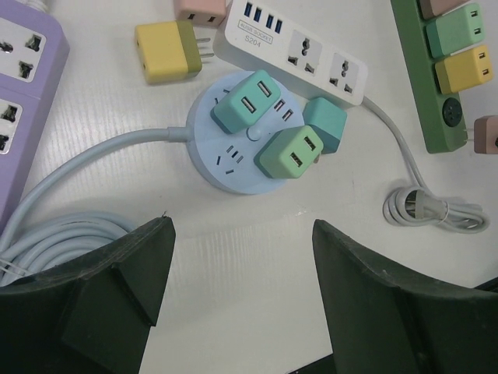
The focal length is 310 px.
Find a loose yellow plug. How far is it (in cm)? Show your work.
Location: (167, 52)
Edge pixels: (171, 22), (178, 79)
Span in pixels = sqrt((178 - 171)^2 + (79 - 22)^2) = 57 px
Physical span: about 4.3 cm
Distance from the camera = focal length * physical span / span in pixels = 310 * 4.3 / 57 = 23.4 cm
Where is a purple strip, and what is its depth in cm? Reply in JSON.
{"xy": [23, 70], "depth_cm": 19.8}
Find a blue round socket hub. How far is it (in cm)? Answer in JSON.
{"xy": [245, 160], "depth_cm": 26.3}
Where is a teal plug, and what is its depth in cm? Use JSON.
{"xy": [326, 124], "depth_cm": 30.1}
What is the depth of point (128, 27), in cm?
24.7
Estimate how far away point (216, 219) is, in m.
0.284
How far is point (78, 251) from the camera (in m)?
0.208
